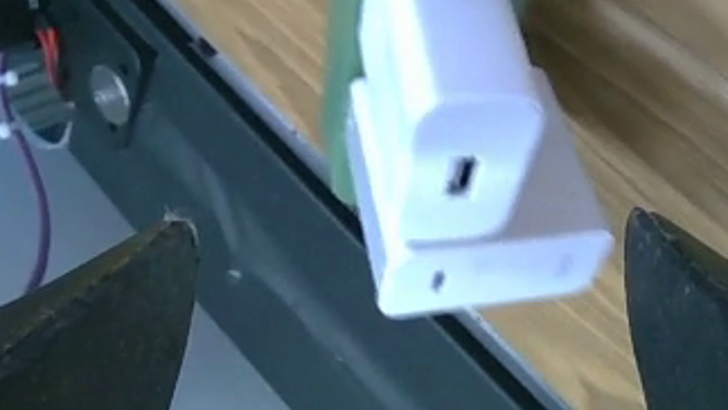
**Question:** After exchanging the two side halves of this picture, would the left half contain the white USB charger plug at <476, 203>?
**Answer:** Yes.

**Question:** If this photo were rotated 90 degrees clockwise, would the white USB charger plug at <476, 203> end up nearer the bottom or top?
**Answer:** Bottom.

